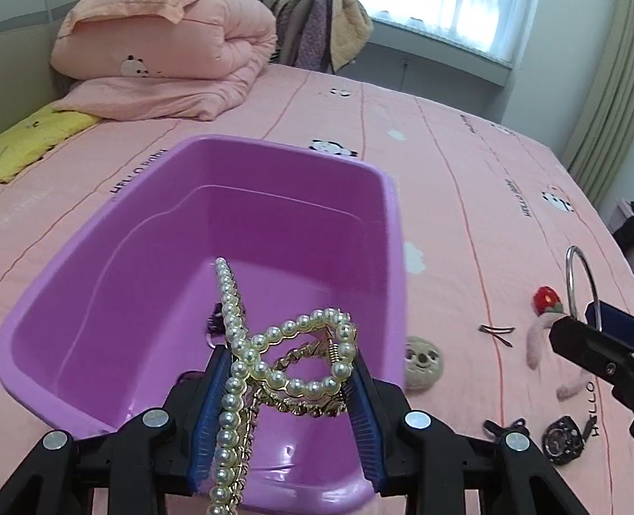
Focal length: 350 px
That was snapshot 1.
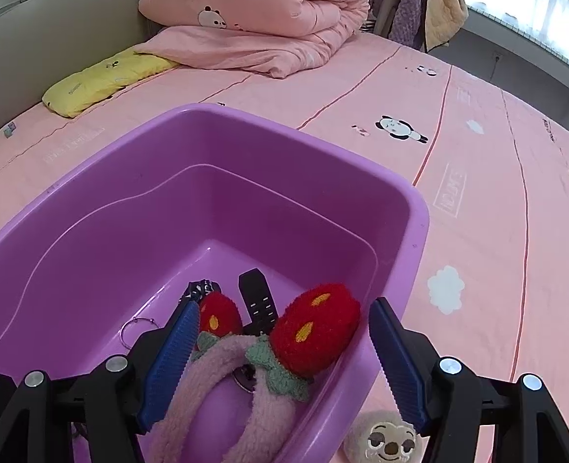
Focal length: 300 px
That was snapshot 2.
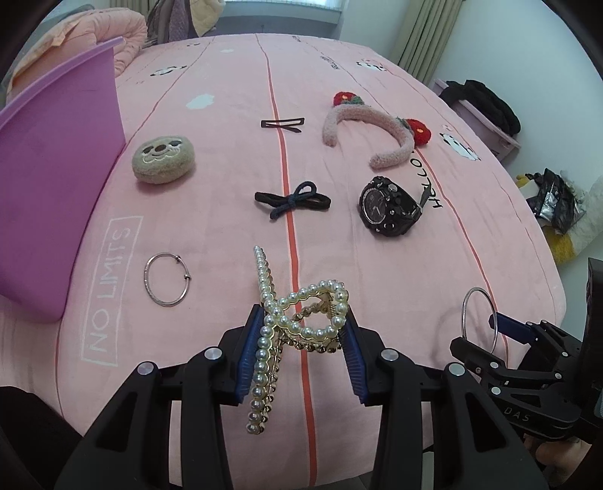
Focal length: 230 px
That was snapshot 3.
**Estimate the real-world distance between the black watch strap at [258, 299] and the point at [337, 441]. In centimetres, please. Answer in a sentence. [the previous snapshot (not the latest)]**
The vector from the black watch strap at [258, 299] to the point at [337, 441] has a length of 13.5 centimetres.

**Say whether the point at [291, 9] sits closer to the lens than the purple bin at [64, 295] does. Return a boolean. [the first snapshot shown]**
False

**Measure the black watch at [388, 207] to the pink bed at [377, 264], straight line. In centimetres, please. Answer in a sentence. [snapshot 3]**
Measured point to point, the black watch at [388, 207] and the pink bed at [377, 264] are 5.7 centimetres apart.

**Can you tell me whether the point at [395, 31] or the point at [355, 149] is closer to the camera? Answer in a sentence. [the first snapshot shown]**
For the point at [395, 31] versus the point at [355, 149], closer to the camera is the point at [355, 149].

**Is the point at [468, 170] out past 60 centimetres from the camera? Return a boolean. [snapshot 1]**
True

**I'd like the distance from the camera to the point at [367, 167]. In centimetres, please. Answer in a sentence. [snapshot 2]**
The camera sees the point at [367, 167] at a depth of 22.4 centimetres.

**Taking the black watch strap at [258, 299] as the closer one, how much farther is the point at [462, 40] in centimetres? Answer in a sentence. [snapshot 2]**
How much farther the point at [462, 40] is than the black watch strap at [258, 299] from the camera: 162.7 centimetres.

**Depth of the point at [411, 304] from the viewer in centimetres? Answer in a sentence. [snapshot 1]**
The estimated depth of the point at [411, 304] from the camera is 49.6 centimetres.

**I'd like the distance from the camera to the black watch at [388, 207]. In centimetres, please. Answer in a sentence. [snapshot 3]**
Seen from the camera, the black watch at [388, 207] lies at a depth of 21.4 centimetres.

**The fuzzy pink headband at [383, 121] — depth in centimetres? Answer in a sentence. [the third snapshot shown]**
Measured from the camera, the fuzzy pink headband at [383, 121] is 35.2 centimetres away.

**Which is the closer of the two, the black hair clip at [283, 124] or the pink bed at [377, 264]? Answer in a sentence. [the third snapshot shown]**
Weighing the black hair clip at [283, 124] against the pink bed at [377, 264] for camera distance, the nearer is the pink bed.

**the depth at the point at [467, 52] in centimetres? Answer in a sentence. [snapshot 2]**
From the lens, the point at [467, 52] is about 191.6 centimetres away.

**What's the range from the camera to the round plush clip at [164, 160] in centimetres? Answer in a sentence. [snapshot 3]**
The round plush clip at [164, 160] sits 20.0 centimetres from the camera.

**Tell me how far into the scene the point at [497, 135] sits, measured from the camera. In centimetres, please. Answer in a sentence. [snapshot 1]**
The picture puts the point at [497, 135] at a depth of 127.7 centimetres.

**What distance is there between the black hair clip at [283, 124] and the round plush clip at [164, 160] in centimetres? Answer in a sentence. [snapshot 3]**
The actual distance between the black hair clip at [283, 124] and the round plush clip at [164, 160] is close to 19.6 centimetres.

